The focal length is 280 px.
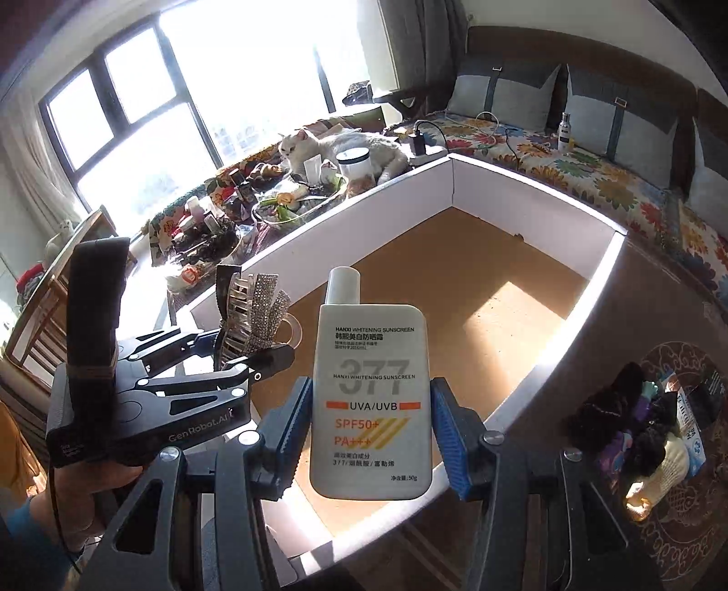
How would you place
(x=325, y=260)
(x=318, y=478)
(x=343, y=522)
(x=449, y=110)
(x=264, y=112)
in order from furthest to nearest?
(x=264, y=112) → (x=449, y=110) → (x=325, y=260) → (x=343, y=522) → (x=318, y=478)

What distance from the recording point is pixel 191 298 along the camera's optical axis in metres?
0.531

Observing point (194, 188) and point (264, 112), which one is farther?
point (264, 112)

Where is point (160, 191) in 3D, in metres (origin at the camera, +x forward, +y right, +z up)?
(2.252, -2.301, 1.335)

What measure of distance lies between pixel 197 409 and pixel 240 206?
2.594 ft

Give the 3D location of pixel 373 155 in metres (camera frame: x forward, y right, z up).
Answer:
(0.720, 0.014, 0.451)

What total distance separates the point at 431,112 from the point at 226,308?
5.210ft

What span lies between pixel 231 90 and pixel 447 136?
2.505 metres

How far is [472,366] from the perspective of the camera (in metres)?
0.277

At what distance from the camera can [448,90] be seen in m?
1.169

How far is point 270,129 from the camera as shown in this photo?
245.8cm

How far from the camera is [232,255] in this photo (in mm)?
553

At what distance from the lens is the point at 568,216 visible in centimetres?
28.5

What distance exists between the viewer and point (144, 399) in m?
0.107

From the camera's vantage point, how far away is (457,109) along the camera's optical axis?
1130 mm

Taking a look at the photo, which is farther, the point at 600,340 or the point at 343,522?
the point at 600,340

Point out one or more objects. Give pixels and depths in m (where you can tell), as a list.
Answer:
- sunscreen bottle (371, 400): 0.112 m
- worktop (637, 309)
- sofa (592, 173)

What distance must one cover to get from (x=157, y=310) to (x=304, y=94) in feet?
8.771
